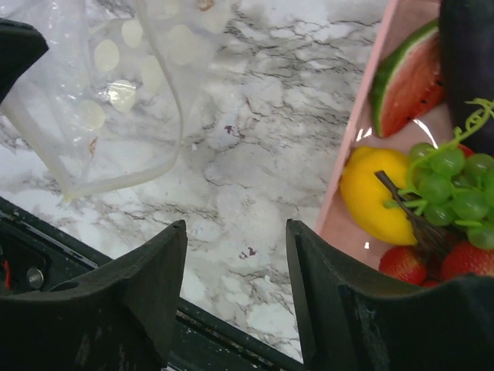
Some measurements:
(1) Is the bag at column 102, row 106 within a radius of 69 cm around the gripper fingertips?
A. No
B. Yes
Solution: B
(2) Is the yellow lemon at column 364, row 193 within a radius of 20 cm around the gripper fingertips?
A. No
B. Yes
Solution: B
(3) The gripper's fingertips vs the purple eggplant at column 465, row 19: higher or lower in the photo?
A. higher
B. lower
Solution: B
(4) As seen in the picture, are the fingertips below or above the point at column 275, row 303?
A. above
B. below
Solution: A
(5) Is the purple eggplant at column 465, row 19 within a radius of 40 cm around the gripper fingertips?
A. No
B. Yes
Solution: B
